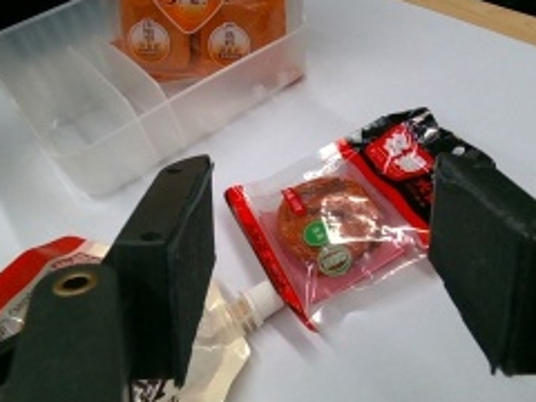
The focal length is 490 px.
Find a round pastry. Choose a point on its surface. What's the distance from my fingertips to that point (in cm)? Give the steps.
Where the fingertips would meet: pixel (321, 184), depth ≈ 11.2 cm
Round pastry: pixel (327, 211), depth ≈ 28.4 cm
Ahead = object depth - fingertip depth = 28.4 - 11.2 = 17.2 cm
Right of the fingertips ≈ 1.7 cm
Down from the fingertips ≈ 2.5 cm
Straight-line distance = √(ahead² + right² + down²) = √(17.2² + 1.7² + 2.5²) = 17.5 cm
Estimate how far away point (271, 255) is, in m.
0.277
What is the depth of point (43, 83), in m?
0.411
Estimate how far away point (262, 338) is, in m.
0.255
